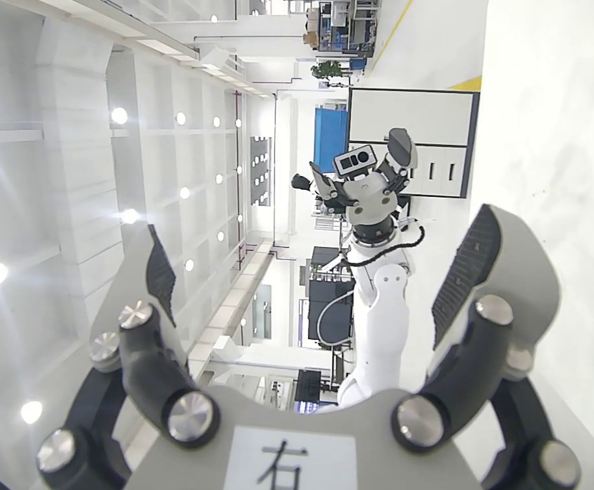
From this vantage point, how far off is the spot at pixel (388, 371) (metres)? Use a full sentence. The spot at pixel (388, 371) sits 0.566m from the camera.
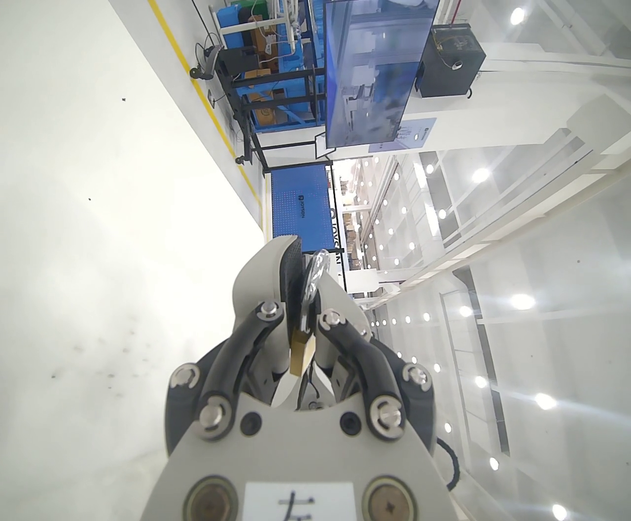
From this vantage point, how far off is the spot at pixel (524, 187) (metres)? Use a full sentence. The spot at pixel (524, 187) sits 4.739m from the camera.
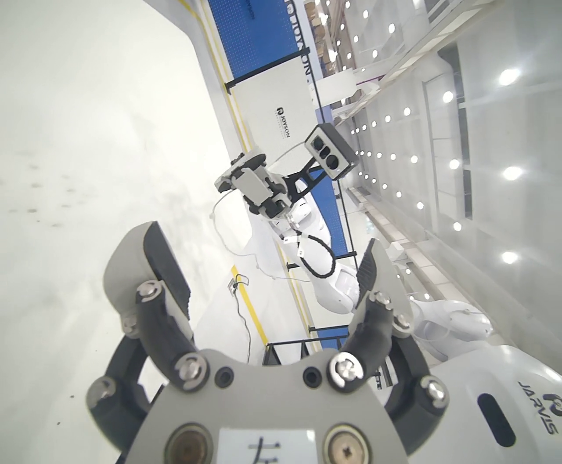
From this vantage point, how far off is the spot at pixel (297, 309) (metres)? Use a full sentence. The spot at pixel (297, 309) sits 3.989m from the camera.
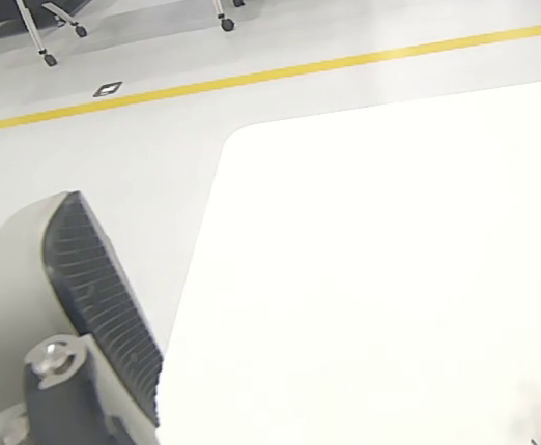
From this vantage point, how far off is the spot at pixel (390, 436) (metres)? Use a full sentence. The spot at pixel (390, 436) sits 0.267m from the camera.
